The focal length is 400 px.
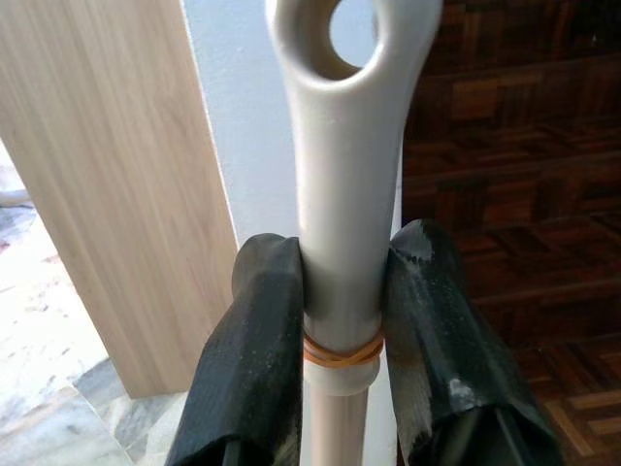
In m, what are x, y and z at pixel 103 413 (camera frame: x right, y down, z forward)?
(-0.555, 0.474, 1.039)

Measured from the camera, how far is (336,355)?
0.320 ft

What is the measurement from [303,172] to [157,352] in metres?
1.028

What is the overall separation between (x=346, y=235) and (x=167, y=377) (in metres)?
1.087

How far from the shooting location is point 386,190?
7.5 cm

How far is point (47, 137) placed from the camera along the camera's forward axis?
697 mm

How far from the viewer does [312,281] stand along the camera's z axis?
0.088 metres

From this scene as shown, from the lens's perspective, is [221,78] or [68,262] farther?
[68,262]

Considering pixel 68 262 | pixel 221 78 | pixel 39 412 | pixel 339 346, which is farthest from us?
pixel 39 412

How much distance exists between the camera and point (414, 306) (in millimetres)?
69

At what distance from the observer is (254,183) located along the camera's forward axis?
305 mm

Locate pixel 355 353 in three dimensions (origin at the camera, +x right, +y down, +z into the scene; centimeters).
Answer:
(1.0, 3.0, 9.8)

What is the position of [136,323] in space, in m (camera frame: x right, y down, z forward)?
(-0.416, 0.212, 0.927)

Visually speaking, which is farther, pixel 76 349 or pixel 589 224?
pixel 76 349

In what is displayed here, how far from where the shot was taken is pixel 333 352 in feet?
0.319

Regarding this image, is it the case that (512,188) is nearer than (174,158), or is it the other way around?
(174,158)

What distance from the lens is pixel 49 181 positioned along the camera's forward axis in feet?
2.447

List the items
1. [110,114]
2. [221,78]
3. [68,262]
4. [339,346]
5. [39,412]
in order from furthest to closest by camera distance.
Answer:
[39,412] → [68,262] → [110,114] → [221,78] → [339,346]

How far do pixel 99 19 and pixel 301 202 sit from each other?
68.9cm

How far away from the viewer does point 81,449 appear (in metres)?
0.959

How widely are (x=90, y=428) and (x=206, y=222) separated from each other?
66.1 cm

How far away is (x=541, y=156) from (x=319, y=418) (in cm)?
97.6

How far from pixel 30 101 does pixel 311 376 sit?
0.778 meters
